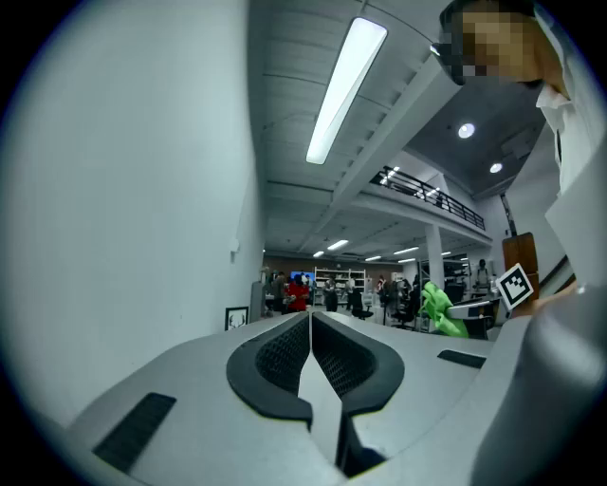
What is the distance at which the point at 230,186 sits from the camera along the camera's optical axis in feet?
2.56

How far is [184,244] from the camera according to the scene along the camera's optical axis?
0.42 metres

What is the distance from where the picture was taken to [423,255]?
441.2cm

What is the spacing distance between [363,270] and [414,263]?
6.485ft

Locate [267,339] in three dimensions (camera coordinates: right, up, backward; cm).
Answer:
(-2.1, -5.0, -6.5)

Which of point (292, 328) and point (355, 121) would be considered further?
point (355, 121)

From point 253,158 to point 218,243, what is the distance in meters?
0.88

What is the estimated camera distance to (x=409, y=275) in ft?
15.09

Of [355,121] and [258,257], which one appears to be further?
[258,257]

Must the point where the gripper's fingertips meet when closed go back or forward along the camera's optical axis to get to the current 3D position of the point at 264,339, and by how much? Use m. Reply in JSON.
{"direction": "back", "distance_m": 0.045}

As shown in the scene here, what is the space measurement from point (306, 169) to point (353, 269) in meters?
3.98

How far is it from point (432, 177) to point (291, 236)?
4141 millimetres

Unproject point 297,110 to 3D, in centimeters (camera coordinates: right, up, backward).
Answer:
(-9.8, 125.7, -106.5)

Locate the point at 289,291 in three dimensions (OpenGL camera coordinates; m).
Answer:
(-0.383, -1.031, -2.966)

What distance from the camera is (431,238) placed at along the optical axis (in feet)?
9.00

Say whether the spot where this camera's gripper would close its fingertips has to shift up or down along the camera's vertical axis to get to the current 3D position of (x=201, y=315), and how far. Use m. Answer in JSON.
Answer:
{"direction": "down", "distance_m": 0.280}

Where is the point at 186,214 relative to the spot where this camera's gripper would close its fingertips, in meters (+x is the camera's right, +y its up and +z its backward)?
(-0.431, 0.157, -0.299)

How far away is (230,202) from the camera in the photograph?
829 millimetres

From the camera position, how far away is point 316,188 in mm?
2324

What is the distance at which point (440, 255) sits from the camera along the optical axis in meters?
2.51

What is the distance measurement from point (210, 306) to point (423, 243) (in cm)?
553.3

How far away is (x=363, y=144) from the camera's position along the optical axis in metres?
1.39

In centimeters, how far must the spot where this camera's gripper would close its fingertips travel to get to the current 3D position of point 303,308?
308.4

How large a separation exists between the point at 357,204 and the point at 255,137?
1827mm

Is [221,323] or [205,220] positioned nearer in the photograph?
[205,220]

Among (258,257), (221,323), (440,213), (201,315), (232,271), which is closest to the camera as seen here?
(201,315)

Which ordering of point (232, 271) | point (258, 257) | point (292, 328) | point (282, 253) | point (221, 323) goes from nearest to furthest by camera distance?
point (292, 328), point (221, 323), point (232, 271), point (258, 257), point (282, 253)
